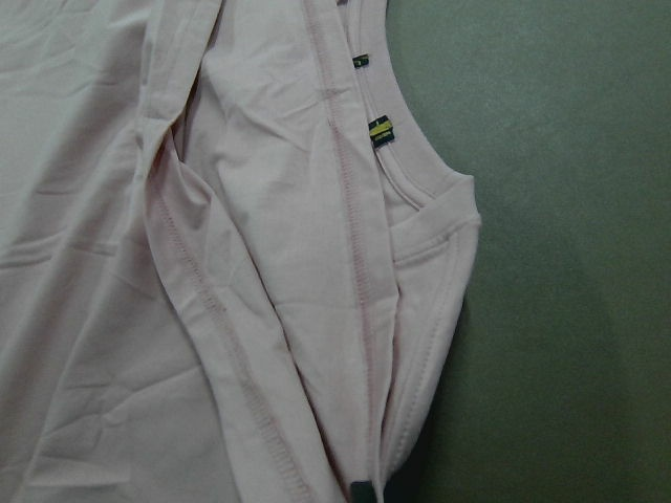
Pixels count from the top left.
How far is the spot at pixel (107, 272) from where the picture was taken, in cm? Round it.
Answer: Roughly 26 centimetres.
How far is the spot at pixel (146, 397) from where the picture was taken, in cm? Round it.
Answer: Roughly 24 centimetres.
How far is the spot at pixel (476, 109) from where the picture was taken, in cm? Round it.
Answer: Roughly 25 centimetres.
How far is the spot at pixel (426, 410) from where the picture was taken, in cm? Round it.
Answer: Roughly 19 centimetres.
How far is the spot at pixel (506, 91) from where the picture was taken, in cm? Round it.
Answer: Roughly 24 centimetres.
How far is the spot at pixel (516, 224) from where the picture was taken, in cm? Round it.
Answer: Roughly 22 centimetres.
